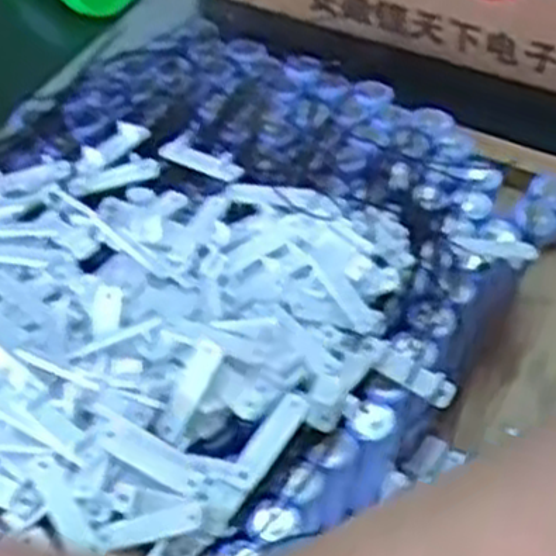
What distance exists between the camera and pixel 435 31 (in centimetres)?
61.4

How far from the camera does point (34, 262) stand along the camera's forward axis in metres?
0.42

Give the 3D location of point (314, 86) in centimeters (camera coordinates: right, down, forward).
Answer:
(1.8, -9.0, 52.9)

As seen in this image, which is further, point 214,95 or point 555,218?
point 214,95

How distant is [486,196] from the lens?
1.530 feet

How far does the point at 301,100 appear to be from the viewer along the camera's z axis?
524 millimetres

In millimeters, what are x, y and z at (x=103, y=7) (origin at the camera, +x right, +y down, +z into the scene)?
(-112, -172, 725)

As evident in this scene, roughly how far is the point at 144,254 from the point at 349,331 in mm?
89

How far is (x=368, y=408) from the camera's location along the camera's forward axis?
1.257ft

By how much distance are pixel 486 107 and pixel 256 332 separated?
0.888 feet

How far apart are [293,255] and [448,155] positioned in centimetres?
10.9

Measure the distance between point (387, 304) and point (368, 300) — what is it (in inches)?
0.74

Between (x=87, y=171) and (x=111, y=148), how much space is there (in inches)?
0.78

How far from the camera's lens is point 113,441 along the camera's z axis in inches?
13.81

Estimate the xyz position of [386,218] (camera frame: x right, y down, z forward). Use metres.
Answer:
(0.043, -0.023, 0.439)

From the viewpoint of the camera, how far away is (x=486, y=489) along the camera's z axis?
0.29 m

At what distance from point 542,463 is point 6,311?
209 mm

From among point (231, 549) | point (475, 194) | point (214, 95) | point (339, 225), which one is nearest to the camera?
point (231, 549)

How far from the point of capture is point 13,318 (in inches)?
15.75

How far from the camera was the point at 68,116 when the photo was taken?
525 millimetres

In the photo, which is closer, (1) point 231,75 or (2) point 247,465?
(2) point 247,465

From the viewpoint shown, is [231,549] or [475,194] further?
[475,194]

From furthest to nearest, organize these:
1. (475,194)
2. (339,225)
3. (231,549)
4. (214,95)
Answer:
(214,95) > (475,194) > (339,225) > (231,549)
